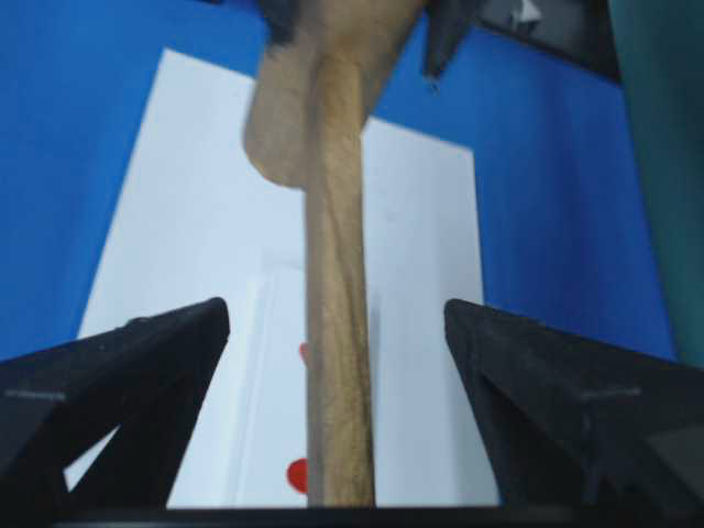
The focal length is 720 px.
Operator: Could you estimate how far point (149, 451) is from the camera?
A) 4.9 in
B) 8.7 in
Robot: A
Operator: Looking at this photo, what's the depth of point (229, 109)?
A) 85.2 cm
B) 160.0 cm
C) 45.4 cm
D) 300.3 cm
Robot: C
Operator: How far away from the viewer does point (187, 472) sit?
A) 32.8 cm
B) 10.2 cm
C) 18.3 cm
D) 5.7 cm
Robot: A
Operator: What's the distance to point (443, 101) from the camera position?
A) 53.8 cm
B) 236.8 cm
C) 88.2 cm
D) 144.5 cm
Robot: A
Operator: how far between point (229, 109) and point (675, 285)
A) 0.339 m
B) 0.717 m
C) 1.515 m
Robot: A
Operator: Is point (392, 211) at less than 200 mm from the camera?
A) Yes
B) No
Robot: B
